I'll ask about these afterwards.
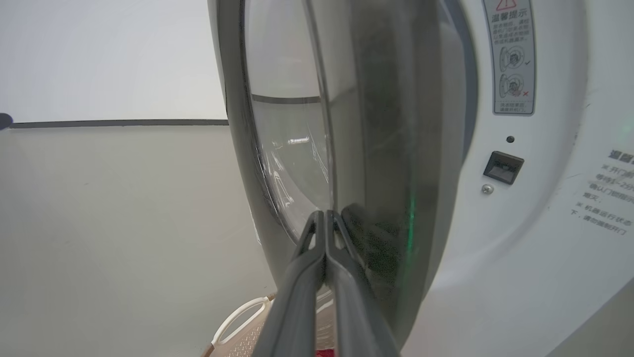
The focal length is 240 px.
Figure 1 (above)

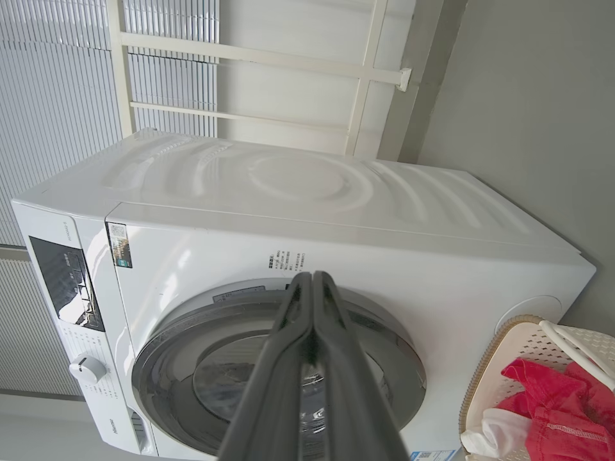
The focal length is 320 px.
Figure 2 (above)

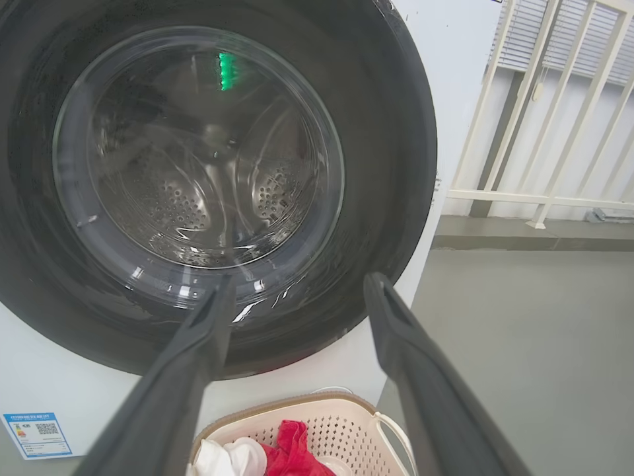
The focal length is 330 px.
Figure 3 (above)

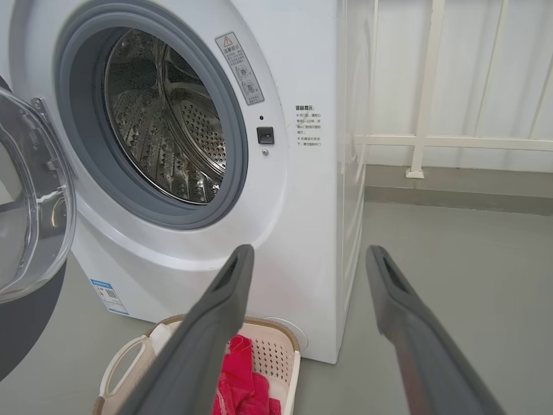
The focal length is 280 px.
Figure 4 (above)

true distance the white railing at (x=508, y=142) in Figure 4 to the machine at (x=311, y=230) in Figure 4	94.7 cm
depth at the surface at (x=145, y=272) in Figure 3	38.1 cm
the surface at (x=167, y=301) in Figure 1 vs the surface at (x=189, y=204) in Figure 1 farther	the surface at (x=189, y=204) in Figure 1
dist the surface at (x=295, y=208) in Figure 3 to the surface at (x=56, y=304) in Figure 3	27.9 cm
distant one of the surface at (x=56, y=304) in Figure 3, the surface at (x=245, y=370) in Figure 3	the surface at (x=245, y=370) in Figure 3
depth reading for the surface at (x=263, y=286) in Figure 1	60.6 cm
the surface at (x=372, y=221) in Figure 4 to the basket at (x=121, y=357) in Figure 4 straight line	78.0 cm
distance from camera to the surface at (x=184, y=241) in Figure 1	72.1 cm
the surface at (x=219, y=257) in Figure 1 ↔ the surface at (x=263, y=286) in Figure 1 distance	16.7 cm
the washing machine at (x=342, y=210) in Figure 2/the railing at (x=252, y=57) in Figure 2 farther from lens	the railing
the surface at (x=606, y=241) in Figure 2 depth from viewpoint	43.7 cm
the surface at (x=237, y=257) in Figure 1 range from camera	68.5 cm
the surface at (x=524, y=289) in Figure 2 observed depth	43.9 cm
